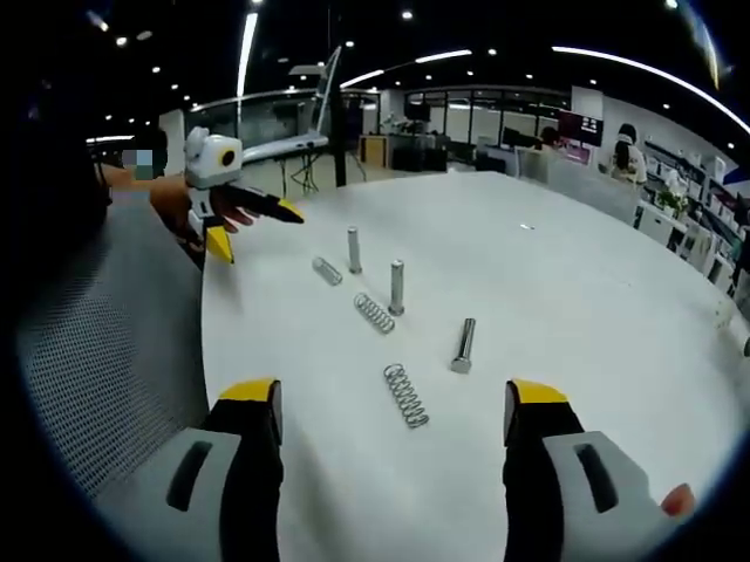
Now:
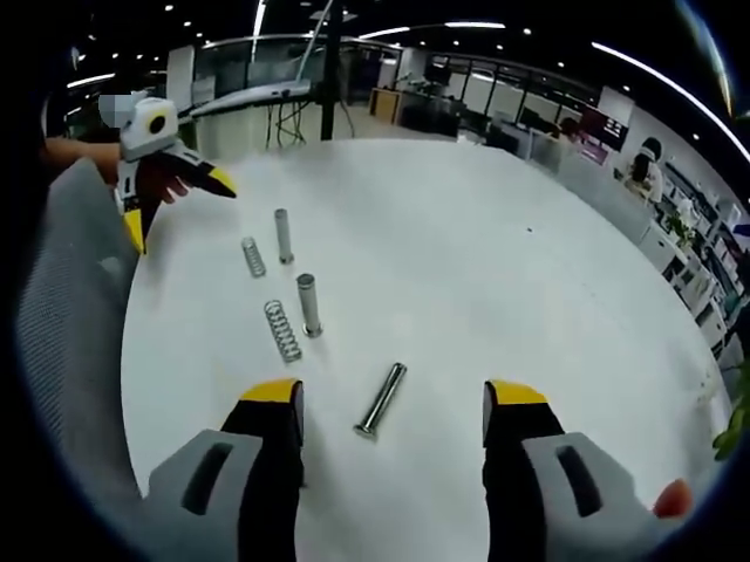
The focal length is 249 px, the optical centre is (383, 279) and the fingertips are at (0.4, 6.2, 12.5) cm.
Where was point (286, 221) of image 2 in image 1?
[356, 237]
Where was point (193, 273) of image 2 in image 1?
[274, 287]
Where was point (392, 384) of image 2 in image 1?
[469, 331]
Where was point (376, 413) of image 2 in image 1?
[467, 349]
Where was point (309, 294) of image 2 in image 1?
[398, 279]
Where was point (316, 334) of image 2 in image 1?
[399, 313]
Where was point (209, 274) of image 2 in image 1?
[290, 287]
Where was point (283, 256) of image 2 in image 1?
[353, 268]
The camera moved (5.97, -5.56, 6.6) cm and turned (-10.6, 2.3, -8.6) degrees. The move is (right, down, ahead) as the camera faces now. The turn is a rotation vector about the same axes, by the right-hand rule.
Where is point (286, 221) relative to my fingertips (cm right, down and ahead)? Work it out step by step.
Same point in image 1: (356, 237)
Lens distortion: too large to triangulate
Depth by eye ≈ 20.9 cm
Right of the camera ≈ -8.8 cm
Down from the camera ≈ -5.2 cm
Offset = (right, down, depth) - fingertips = (-8.8, -5.2, 20.9) - (0.4, 6.2, 12.5) = (-9.2, -11.4, 8.4) cm
If I closed now, would that point be between the fingertips? no
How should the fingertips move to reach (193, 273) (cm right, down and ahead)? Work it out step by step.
Same point in image 1: (274, 287)
Lens distortion: too large to triangulate
Depth by eye ≈ 21.0 cm
Right of the camera ≈ -20.4 cm
Down from the camera ≈ -0.6 cm
Offset = (right, down, depth) - fingertips = (-20.4, -0.6, 21.0) - (0.4, 6.2, 12.5) = (-20.8, -6.8, 8.5) cm
If I closed now, would that point be between the fingertips? no
